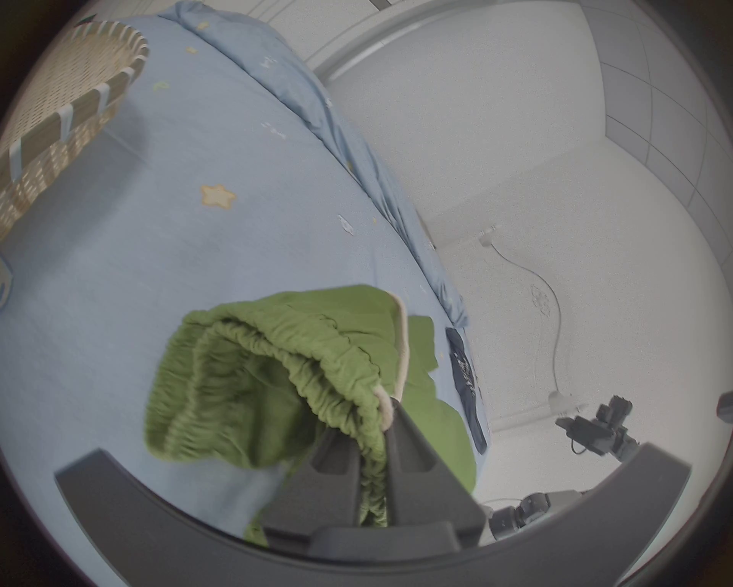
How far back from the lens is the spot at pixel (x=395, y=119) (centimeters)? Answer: 114.8cm
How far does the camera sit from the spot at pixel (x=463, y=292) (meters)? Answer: 1.371m
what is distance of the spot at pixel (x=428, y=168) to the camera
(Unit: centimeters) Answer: 148.5cm
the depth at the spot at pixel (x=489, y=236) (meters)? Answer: 1.402m
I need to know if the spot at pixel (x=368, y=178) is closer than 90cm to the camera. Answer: yes
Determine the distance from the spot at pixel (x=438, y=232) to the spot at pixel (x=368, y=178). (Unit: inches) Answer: 57.0in
